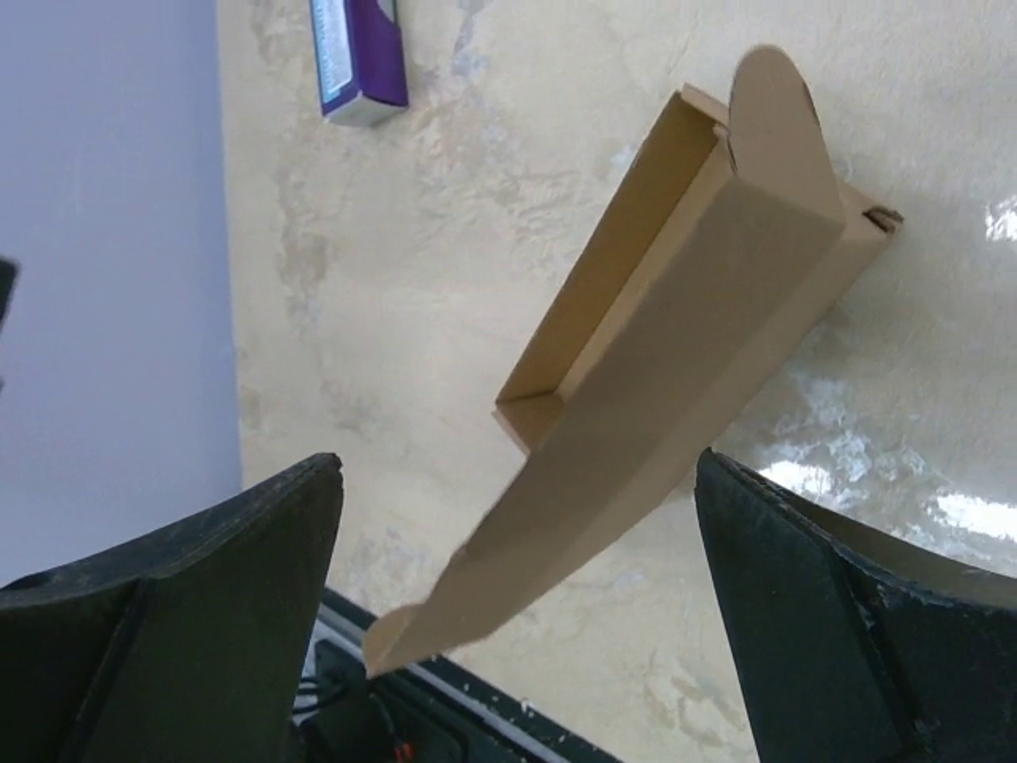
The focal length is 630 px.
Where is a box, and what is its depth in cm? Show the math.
Pixel: (358, 40)
Endpoints: (316, 65), (403, 56)
Span in pixels = sqrt((403 - 316)^2 + (65 - 56)^2) = 87 px
Physical span: about 6.0 cm
Distance from the camera = focal length * physical span / span in pixels = 630 * 6.0 / 87 = 43.4 cm
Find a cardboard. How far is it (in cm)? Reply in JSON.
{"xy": [728, 239], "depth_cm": 11.6}
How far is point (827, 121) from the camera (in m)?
0.260
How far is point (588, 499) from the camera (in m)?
0.181
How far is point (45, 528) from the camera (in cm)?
57.2
